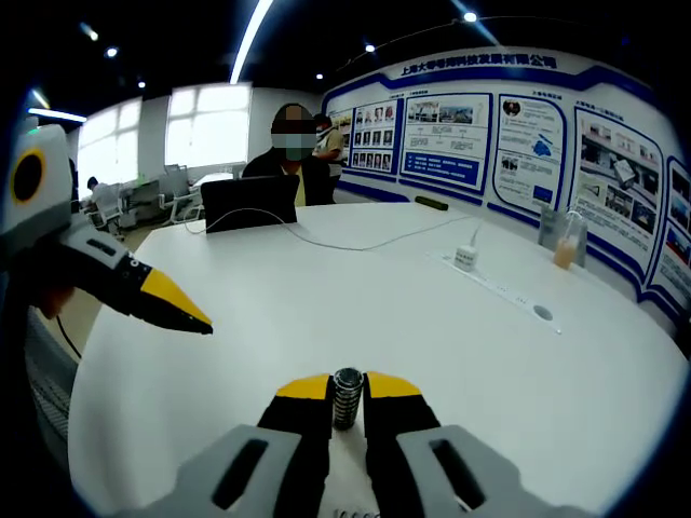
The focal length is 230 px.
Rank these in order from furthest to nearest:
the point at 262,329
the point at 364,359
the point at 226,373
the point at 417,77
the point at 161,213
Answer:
the point at 161,213 → the point at 417,77 → the point at 262,329 → the point at 364,359 → the point at 226,373

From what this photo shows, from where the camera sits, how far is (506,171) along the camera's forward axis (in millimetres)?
1535

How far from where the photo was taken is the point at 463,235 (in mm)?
575

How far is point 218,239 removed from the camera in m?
0.425

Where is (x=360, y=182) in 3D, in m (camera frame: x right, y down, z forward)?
(0.171, -1.349, 3.465)

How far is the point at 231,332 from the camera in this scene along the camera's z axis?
0.647 ft

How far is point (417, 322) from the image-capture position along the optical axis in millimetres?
238

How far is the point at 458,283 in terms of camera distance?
326mm

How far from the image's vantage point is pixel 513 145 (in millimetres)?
1390

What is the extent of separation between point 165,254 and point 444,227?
2.360ft

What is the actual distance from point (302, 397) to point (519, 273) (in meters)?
0.490

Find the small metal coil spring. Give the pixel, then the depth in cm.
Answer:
(347,396), 10.6 cm

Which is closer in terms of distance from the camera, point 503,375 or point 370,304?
point 503,375

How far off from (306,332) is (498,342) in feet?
0.692

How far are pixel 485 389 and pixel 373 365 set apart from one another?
0.106 m

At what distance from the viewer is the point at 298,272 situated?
321 millimetres

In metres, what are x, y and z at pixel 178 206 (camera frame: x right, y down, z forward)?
(-1.602, -0.567, 1.635)

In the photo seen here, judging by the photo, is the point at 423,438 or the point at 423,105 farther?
the point at 423,105
